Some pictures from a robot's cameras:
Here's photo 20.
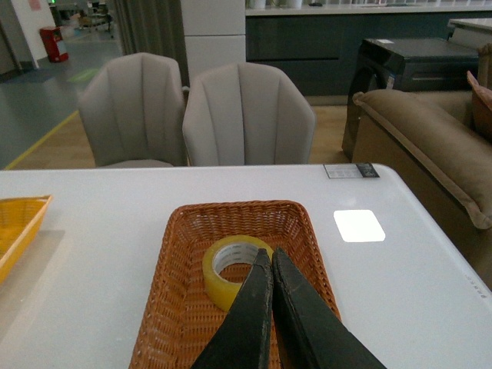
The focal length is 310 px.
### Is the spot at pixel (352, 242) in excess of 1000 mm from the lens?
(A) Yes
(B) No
B

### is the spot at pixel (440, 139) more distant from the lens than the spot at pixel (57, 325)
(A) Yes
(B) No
A

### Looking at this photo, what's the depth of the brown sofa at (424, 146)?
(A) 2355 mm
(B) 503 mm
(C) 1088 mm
C

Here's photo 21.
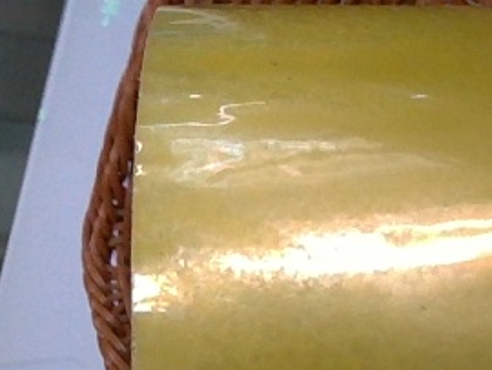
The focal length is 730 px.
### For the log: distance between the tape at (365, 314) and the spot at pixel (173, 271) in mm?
20 mm

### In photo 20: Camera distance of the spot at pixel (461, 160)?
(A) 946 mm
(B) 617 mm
A

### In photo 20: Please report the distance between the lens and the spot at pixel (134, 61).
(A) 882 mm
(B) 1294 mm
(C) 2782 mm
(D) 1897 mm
B

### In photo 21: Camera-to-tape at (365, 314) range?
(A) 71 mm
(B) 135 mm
A

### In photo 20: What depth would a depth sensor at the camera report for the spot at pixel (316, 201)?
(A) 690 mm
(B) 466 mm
A

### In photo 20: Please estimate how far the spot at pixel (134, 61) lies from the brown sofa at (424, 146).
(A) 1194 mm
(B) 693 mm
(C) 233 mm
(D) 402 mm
A

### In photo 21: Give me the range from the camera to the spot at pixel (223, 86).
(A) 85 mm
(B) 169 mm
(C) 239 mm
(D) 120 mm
A

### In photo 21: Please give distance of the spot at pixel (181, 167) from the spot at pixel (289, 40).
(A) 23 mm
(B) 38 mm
A

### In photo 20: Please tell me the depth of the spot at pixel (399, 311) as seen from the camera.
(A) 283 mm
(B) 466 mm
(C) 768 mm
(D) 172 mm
B

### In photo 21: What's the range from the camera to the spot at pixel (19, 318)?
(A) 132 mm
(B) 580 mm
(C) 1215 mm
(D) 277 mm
B

